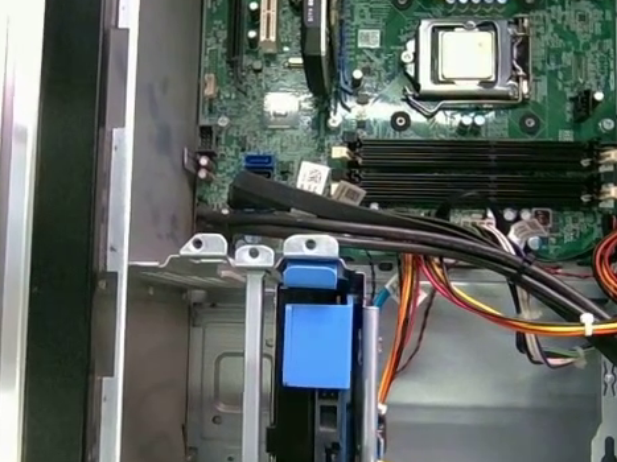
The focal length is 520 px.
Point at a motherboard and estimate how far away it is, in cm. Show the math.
Position in the image: (430, 89)
Edge pixels: (198, 114), (616, 114)
Size in the image = 616 - 198 = 418 px
Actual size ≈ 24.5 cm
Distance = focal length * actual size / size in the image = 520 * 24.5 / 418 = 30.5 cm
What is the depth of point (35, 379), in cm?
15.0
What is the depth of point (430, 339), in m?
0.32
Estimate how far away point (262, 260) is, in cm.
16.4
